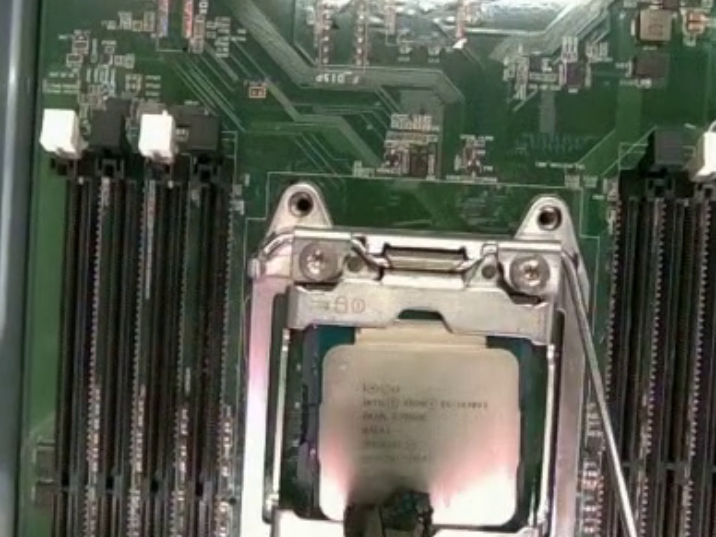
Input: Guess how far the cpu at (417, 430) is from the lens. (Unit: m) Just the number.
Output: 0.159
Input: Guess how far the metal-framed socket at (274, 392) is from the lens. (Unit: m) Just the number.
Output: 0.166
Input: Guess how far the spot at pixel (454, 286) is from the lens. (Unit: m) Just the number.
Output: 0.162
